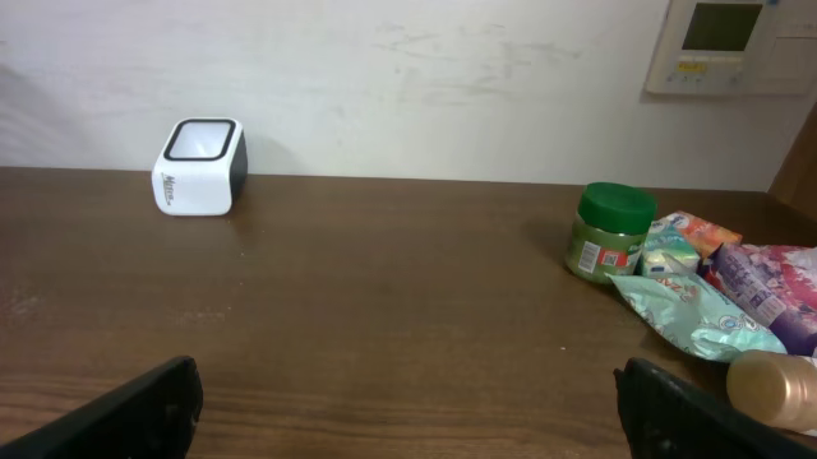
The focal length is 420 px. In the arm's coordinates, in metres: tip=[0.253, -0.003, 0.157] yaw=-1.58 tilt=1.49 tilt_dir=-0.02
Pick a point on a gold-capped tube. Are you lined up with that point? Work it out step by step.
Gold-capped tube: at (772, 390)
Where the gripper would land if lowered straight down: below the image
Gap right in the image ≈ 0.236 m
Gap up in the image ≈ 0.110 m
Image right, in the arm's axes = (cos(yaw), sin(yaw)) = (cos(-1.58), sin(-1.58)) = (-0.009, -1.000)
Image up, in the arm's axes = (-sin(yaw), cos(yaw)) = (1.000, -0.009)
Move = gap right * image right + gap up * image up = 0.236 * (-0.009, -1.000) + 0.110 * (1.000, -0.009) = (0.108, -0.237) m
New position = tip + move = (0.253, -0.003) + (0.108, -0.237) = (0.361, -0.240) m
Distance to move = sqrt(0.108^2 + (-0.237)^2) = 0.260 m
Lined up (within 0.02 m)? 0.260 >= 0.02, so no
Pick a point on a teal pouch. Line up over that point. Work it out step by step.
Teal pouch: at (675, 313)
Where the gripper would land if lowered straight down: below the image
Gap right in the image ≈ 0.226 m
Gap up in the image ≈ 0.195 m
Image right, in the arm's axes = (cos(yaw), sin(yaw)) = (cos(-1.58), sin(-1.58)) = (-0.009, -1.000)
Image up, in the arm's axes = (-sin(yaw), cos(yaw)) = (1.000, -0.009)
Move = gap right * image right + gap up * image up = 0.226 * (-0.009, -1.000) + 0.195 * (1.000, -0.009) = (0.193, -0.228) m
New position = tip + move = (0.253, -0.003) + (0.193, -0.228) = (0.446, -0.231) m
Distance to move = sqrt(0.193^2 + (-0.228)^2) = 0.299 m
Lined up to begin with (within 0.02 m)? 0.299 >= 0.02, so no
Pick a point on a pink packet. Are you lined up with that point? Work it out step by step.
Pink packet: at (766, 287)
Where the gripper would land if lowered straight down: below the image
Gap right in the image ≈ 0.293 m
Gap up in the image ≈ 0.199 m
Image right, in the arm's axes = (cos(yaw), sin(yaw)) = (cos(-1.58), sin(-1.58)) = (-0.009, -1.000)
Image up, in the arm's axes = (-sin(yaw), cos(yaw)) = (1.000, -0.009)
Move = gap right * image right + gap up * image up = 0.293 * (-0.009, -1.000) + 0.199 * (1.000, -0.009) = (0.196, -0.295) m
New position = tip + move = (0.253, -0.003) + (0.196, -0.295) = (0.449, -0.298) m
Distance to move = sqrt(0.196^2 + (-0.295)^2) = 0.354 m
Lined up (within 0.02 m)? 0.354 >= 0.02, so no
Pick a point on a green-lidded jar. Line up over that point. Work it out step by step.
Green-lidded jar: at (610, 230)
Where the gripper would land if lowered straight down: below the image
Gap right in the image ≈ 0.191 m
Gap up in the image ≈ 0.264 m
Image right, in the arm's axes = (cos(yaw), sin(yaw)) = (cos(-1.58), sin(-1.58)) = (-0.009, -1.000)
Image up, in the arm's axes = (-sin(yaw), cos(yaw)) = (1.000, -0.009)
Move = gap right * image right + gap up * image up = 0.191 * (-0.009, -1.000) + 0.264 * (1.000, -0.009) = (0.262, -0.193) m
New position = tip + move = (0.253, -0.003) + (0.262, -0.193) = (0.515, -0.196) m
Distance to move = sqrt(0.262^2 + (-0.193)^2) = 0.325 m
Lined up to begin with (within 0.02 m)? 0.325 >= 0.02, so no
